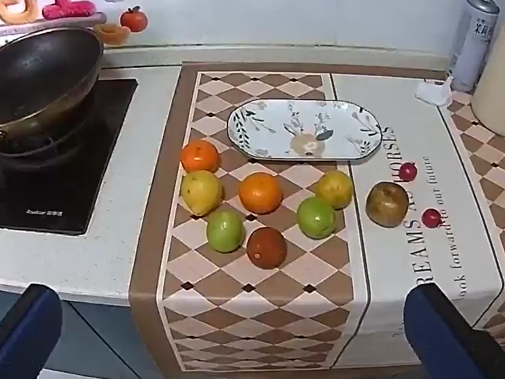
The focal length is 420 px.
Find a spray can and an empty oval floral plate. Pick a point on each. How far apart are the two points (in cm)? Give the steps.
Spray can: pixel (476, 40), depth ≈ 74.0 cm
Empty oval floral plate: pixel (304, 128), depth ≈ 75.3 cm
Offset in the image plane ≈ 43.0 cm
Depth offset = 75.3 − 74.0 = 1.3 cm
Straight-line distance = √(offset in the image plane² + depth offset²) = √(43.0² + 1.3²) = 43.0 cm
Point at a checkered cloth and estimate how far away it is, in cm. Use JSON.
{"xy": [262, 314], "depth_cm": 54.8}
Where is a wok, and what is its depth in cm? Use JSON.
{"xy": [29, 84], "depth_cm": 77.7}
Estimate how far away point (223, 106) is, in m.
0.81
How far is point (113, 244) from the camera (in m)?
0.60
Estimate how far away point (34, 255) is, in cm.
58.9
